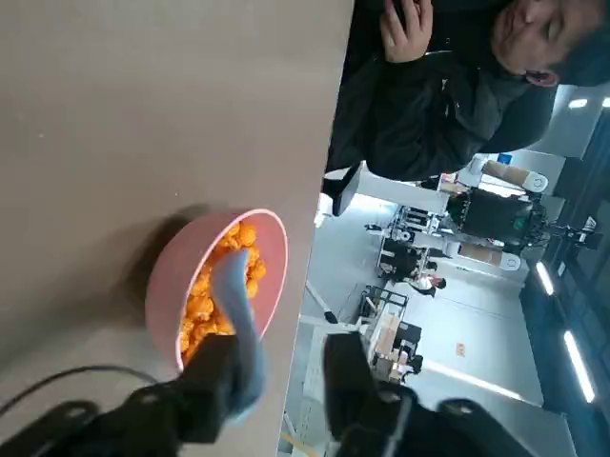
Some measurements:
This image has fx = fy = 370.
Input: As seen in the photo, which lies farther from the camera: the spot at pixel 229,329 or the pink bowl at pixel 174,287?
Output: The spot at pixel 229,329
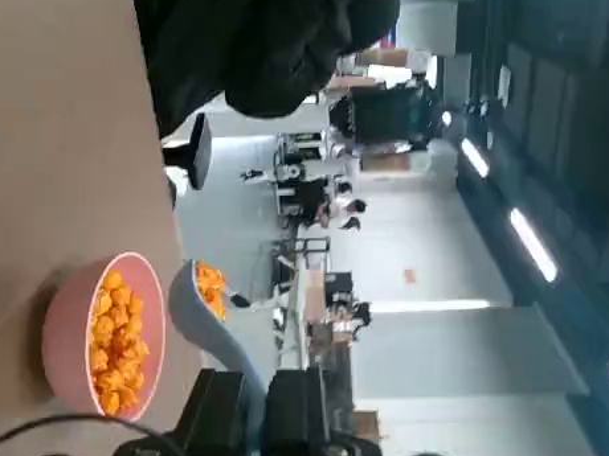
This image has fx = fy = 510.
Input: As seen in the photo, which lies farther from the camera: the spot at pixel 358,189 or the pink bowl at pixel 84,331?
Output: The spot at pixel 358,189
